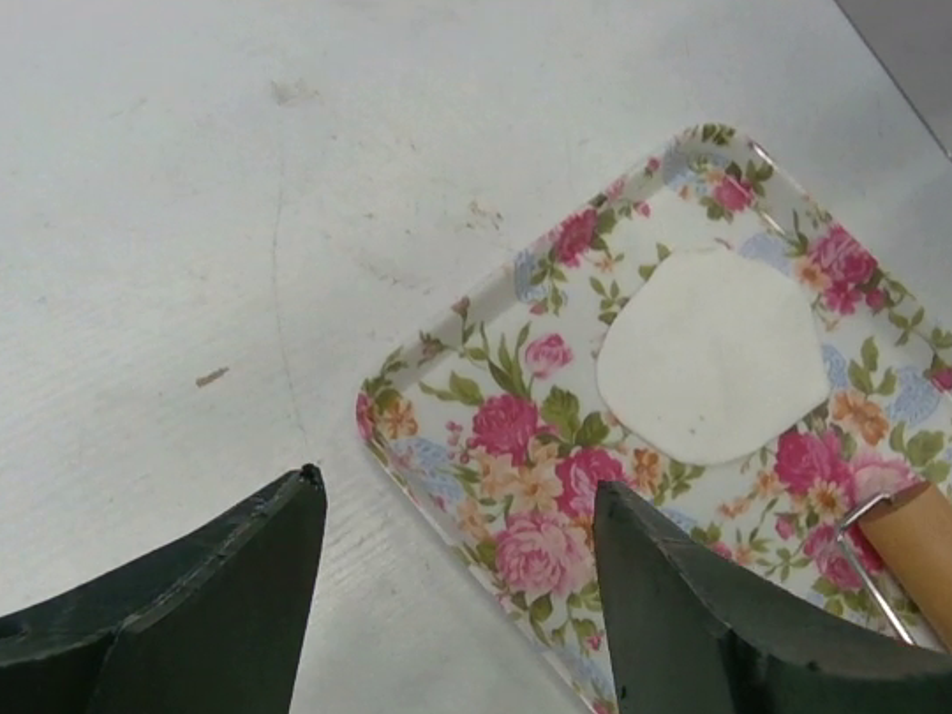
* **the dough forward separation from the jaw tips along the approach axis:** 13.1 cm
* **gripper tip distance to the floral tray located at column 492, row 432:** 14.0 cm
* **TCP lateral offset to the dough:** 9.7 cm right
